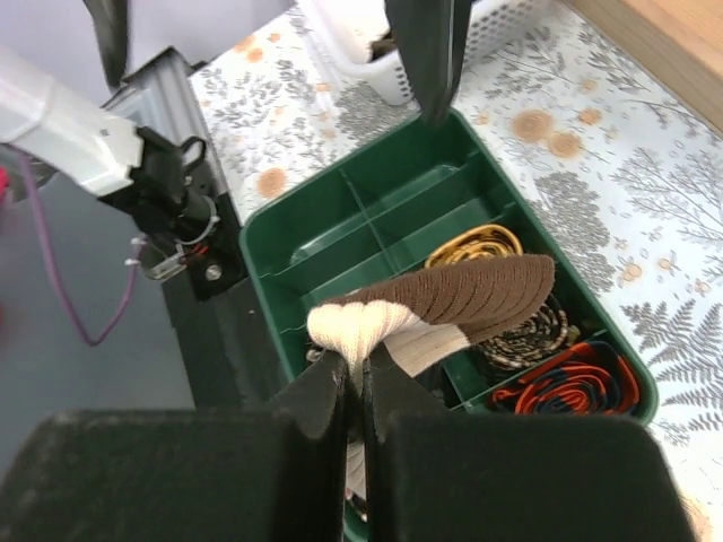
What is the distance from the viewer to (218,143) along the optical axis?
599 mm

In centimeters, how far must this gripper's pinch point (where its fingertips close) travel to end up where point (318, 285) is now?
32.3

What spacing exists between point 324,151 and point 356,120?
54 mm

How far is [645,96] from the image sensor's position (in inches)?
16.88

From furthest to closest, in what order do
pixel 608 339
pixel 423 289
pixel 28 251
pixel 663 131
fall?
pixel 28 251, pixel 663 131, pixel 608 339, pixel 423 289

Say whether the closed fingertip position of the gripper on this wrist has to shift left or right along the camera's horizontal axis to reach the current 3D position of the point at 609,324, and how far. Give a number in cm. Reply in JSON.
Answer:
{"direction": "right", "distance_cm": 17.0}

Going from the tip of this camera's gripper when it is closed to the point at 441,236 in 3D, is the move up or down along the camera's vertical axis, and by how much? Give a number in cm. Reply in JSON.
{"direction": "up", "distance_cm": 5.9}

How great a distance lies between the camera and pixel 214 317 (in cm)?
51.2

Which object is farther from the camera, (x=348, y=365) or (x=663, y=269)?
(x=663, y=269)

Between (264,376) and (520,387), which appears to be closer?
(520,387)

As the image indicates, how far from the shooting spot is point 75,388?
21.57 inches

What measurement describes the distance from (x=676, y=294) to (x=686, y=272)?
2.1 cm

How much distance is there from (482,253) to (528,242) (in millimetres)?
38

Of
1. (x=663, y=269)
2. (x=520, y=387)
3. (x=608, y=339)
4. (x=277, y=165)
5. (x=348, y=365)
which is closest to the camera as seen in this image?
(x=348, y=365)

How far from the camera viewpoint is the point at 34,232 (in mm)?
671

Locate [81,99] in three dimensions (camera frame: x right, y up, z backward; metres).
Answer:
(-0.245, 0.154, -0.384)

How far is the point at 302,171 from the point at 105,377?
349 millimetres

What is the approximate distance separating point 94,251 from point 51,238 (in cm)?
9.7

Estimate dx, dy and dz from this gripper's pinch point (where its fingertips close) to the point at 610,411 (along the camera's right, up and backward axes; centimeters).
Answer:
(17.7, -7.7, -16.1)

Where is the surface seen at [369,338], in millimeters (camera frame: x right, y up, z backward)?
(2, -15, -110)

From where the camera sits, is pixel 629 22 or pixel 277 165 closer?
pixel 629 22

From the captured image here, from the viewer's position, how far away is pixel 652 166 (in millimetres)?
406

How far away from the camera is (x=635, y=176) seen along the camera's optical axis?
408 millimetres

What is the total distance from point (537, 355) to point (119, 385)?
47.2cm

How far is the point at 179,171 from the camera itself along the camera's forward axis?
1.535 ft

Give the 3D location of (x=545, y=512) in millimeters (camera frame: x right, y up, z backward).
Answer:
(12, -16, -29)

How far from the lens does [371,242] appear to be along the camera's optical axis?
1.439 ft
